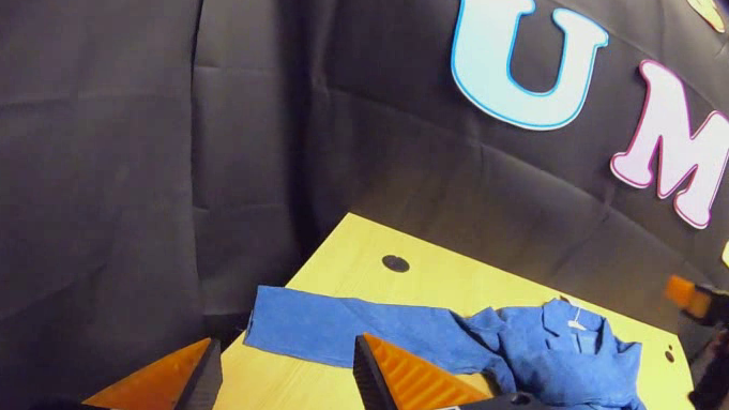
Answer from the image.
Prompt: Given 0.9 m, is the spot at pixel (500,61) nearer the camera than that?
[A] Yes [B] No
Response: A

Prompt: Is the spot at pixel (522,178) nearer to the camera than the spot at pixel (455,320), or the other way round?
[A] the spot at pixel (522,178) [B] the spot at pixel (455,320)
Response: B

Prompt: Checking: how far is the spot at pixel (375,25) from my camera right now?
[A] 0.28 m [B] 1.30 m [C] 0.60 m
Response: C

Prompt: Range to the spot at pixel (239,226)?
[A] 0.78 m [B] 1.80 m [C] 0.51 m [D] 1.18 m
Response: A

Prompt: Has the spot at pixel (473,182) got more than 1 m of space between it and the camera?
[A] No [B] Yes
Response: A

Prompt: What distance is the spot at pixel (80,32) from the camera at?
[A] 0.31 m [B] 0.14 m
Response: A

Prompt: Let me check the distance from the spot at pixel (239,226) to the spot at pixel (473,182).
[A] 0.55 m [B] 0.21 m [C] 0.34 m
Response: A

